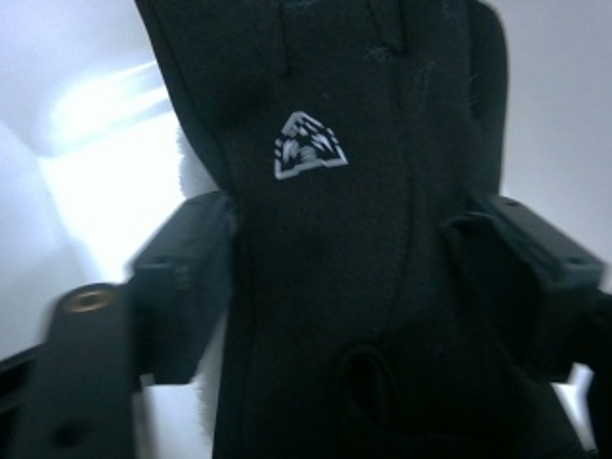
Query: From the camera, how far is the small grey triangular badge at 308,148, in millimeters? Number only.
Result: 122
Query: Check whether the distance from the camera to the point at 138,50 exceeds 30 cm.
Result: Nope
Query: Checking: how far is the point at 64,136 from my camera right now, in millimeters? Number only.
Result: 187
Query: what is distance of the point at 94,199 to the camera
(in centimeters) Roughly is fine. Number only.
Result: 18
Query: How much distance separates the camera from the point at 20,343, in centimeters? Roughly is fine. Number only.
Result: 17
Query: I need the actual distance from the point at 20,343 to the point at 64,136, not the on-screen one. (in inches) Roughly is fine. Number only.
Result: 3
